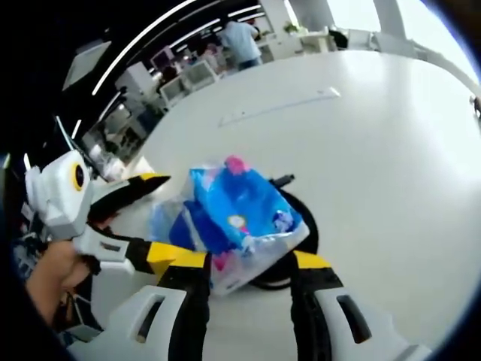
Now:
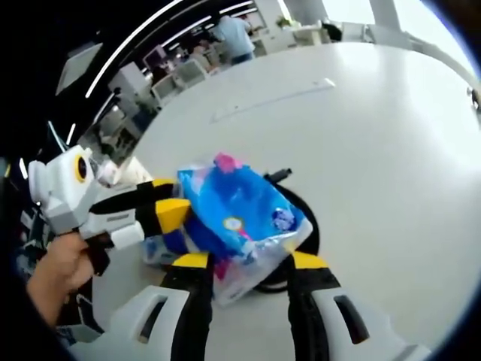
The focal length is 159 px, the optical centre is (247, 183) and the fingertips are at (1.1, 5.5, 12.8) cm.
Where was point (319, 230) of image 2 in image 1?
[318, 233]
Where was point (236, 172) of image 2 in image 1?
[244, 175]
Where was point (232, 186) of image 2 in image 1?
[239, 187]
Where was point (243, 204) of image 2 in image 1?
[247, 204]
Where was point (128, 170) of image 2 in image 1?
[136, 169]
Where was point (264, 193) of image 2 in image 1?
[267, 196]
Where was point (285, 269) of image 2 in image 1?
[286, 267]
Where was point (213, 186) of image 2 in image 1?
[223, 186]
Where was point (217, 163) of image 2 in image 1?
[228, 165]
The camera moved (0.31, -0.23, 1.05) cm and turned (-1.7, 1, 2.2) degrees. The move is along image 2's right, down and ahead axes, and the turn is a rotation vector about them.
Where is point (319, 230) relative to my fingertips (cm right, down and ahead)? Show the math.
Match in image 1: (318, 233)
Lens distortion: too large to triangulate
Estimated depth ≈ 13.6 cm
Right of the camera ≈ 6.8 cm
Down from the camera ≈ 4.5 cm
Offset = (right, down, depth) - fingertips = (6.8, 4.5, 13.6) - (1.1, 5.5, 12.8) = (5.7, -1.0, 0.8) cm
Is that point where the fingertips would close? no
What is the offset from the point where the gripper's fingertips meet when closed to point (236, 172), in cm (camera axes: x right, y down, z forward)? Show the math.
Match in image 1: (244, 175)
Lens distortion: small
With the camera's turn undone = (244, 175) rotated by (1.7, -1, -2.2) degrees = (241, 170)
Parallax in x = 241 - 236 = 5 px, too small to triangulate
Estimated depth ≈ 15.9 cm
Right of the camera = (x - centre x) · depth / focal length = (236 - 247) · 15.9 / 159 = -1.1 cm
Down from the camera = (y - centre y) · depth / focal length = (172 - 183) · 15.9 / 159 = -1.1 cm
Offset = (right, down, depth) - fingertips = (-1.1, -1.1, 15.9) - (1.1, 5.5, 12.8) = (-2.2, -6.6, 3.1) cm
Is that point where the fingertips would close? no
